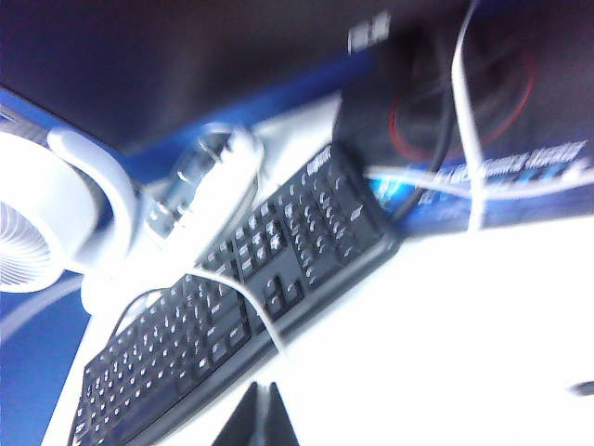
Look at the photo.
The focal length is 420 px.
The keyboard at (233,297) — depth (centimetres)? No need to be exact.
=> 40 cm
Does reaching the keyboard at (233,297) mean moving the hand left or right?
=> Left
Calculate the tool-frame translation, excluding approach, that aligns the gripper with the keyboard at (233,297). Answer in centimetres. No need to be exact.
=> Left: 6 cm and down: 19 cm
